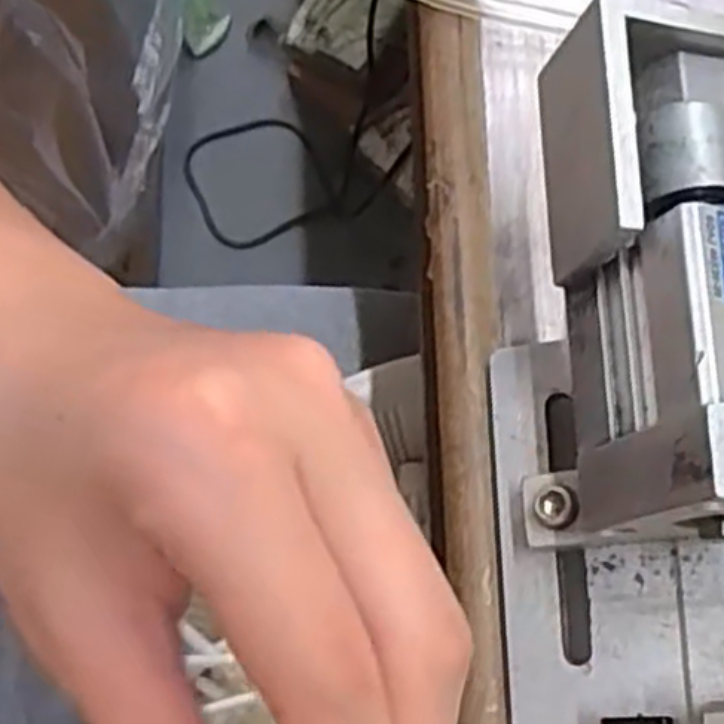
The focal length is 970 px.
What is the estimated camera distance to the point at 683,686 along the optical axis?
242mm

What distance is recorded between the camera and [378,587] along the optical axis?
0.15 meters

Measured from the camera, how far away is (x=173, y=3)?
0.83 meters

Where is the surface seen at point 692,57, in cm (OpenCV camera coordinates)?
(8.5, -7.7, 24.9)

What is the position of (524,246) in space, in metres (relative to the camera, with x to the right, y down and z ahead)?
(0.054, -0.037, 0.319)

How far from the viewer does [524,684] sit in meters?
0.26

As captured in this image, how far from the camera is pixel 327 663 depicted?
0.443 ft

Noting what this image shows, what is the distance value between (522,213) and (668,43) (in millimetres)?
86

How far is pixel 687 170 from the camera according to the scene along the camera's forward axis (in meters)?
0.23

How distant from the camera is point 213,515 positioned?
137 mm

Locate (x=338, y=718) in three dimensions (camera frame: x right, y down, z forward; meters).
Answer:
(-0.003, 0.051, 0.134)

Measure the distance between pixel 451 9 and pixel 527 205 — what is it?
0.228ft

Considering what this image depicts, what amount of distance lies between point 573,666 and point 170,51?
2.379ft

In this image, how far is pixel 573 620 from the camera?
0.851ft

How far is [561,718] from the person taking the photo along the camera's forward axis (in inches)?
9.97
